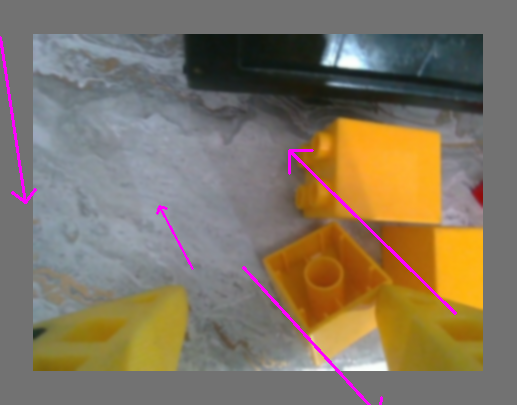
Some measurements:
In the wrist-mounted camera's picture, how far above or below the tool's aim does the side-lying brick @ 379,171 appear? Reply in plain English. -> It's 37 millimetres up.
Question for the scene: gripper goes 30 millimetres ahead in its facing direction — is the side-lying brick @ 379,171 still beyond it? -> no
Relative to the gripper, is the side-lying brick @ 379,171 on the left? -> no
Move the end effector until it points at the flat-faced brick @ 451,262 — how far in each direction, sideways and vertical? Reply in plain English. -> Move the gripper 57 millimetres right and 8 millimetres up.
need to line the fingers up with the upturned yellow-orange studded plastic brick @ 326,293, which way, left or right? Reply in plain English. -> That's right.
